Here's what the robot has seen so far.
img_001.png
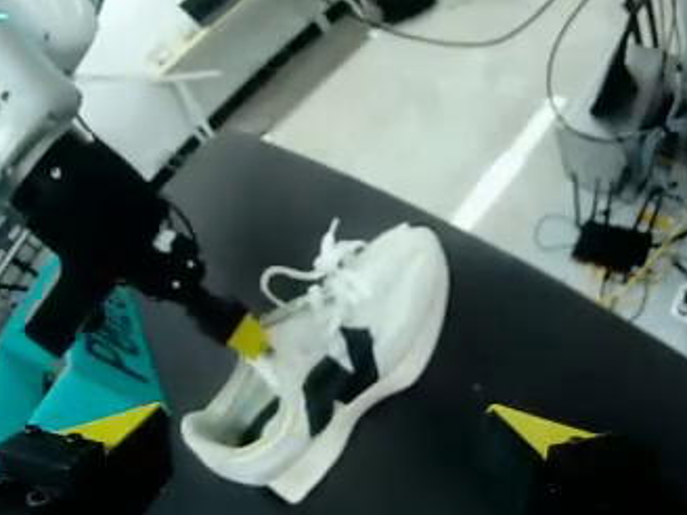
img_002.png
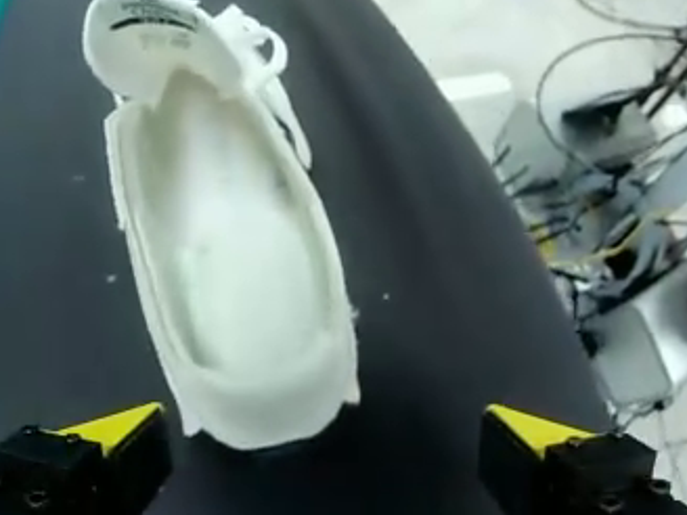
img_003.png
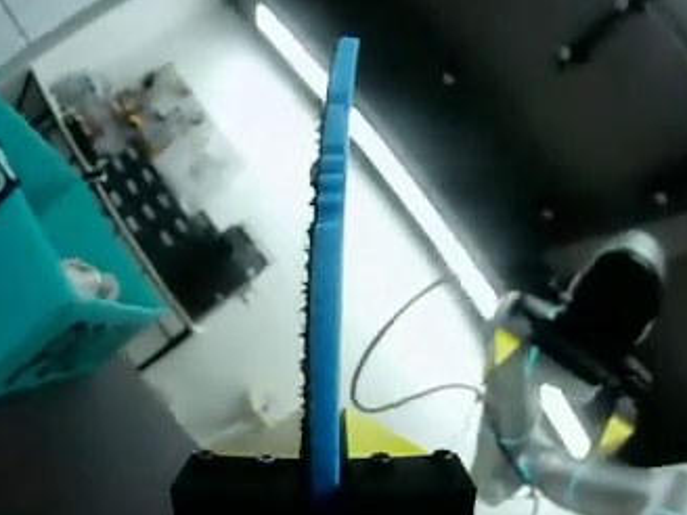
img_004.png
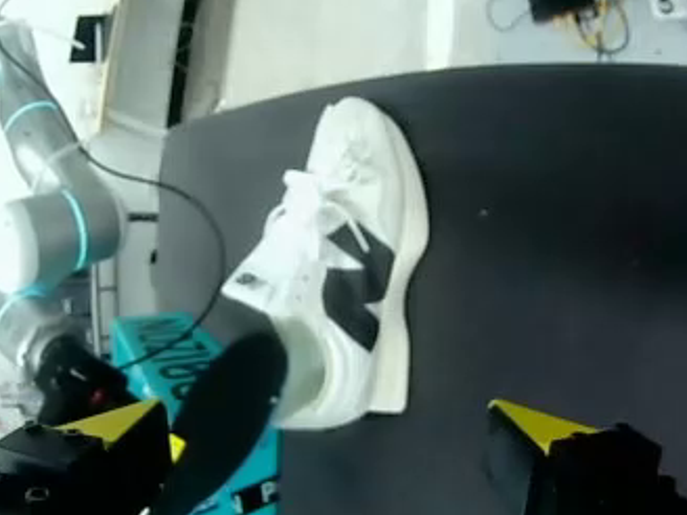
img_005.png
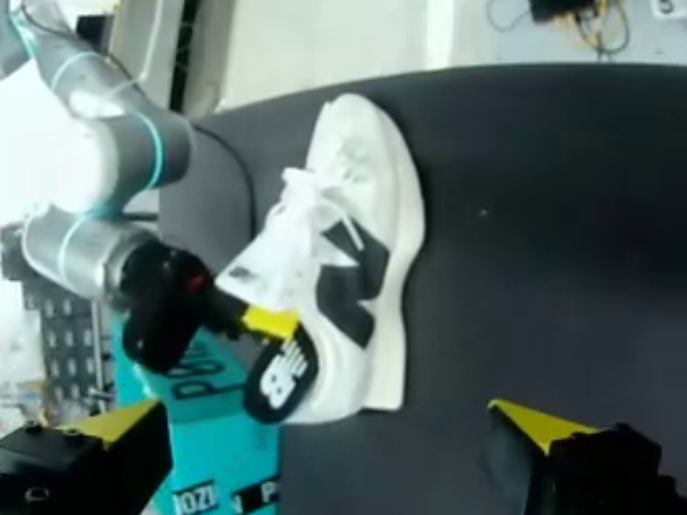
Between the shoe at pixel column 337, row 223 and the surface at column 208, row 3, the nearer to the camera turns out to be the shoe at pixel column 337, row 223.
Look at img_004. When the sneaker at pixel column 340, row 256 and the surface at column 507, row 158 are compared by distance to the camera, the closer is the surface at column 507, row 158.
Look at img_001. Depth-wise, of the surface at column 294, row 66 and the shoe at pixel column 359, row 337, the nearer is the shoe at pixel column 359, row 337.
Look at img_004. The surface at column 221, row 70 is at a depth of 2572 mm.
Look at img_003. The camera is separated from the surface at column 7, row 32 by 2094 mm.
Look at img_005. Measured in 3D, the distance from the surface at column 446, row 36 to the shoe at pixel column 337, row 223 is 1149 mm.
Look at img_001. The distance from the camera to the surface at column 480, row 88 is 1827 mm.
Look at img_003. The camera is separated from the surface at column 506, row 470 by 637 mm.
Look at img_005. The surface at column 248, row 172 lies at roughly 618 mm from the camera.
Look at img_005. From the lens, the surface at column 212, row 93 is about 2673 mm away.
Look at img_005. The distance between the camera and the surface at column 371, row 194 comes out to 347 mm.
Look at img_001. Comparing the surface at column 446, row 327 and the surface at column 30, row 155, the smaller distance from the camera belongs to the surface at column 30, row 155.
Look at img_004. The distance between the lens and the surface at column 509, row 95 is 296 mm.
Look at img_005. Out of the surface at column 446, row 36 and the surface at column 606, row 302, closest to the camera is the surface at column 606, row 302.
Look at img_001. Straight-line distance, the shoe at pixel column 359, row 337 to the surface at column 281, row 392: 76 mm.
